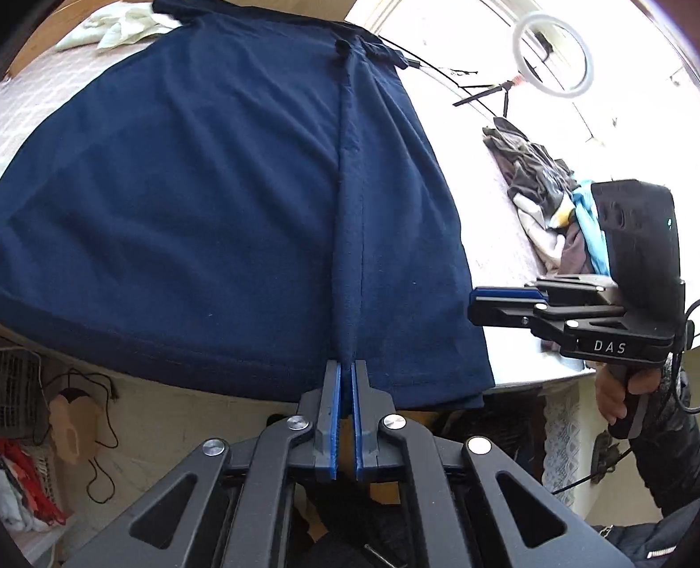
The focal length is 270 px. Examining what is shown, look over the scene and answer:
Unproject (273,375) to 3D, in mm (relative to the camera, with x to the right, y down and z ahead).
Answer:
(-35, 41, 115)

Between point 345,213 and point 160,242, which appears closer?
point 160,242

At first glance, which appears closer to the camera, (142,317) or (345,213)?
(142,317)

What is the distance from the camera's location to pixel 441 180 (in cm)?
24.0

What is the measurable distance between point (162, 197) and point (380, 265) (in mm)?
134

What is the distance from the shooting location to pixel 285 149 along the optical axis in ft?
0.55

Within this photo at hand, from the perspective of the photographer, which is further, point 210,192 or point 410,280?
point 410,280

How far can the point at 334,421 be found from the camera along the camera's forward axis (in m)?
0.07

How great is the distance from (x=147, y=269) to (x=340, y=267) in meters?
0.10

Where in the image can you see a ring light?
[552, 58]

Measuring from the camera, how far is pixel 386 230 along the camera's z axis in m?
0.18

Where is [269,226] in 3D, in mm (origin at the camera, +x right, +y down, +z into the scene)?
(-43, -31, 141)

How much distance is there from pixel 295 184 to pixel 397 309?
0.10 m

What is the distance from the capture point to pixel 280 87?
196mm

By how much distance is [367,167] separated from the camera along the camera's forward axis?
0.20m

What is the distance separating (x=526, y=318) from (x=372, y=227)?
0.379 feet

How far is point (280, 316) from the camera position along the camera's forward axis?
0.424 ft

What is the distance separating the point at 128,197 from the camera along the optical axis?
0.10 m

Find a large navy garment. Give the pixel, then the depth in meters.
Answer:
(208, 182), 0.130 meters
